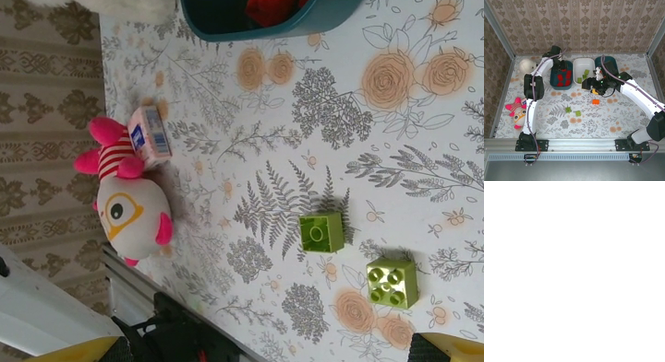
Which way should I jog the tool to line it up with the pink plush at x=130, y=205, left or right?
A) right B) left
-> B
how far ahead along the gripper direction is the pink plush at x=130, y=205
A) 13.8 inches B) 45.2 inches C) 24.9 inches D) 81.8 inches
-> A
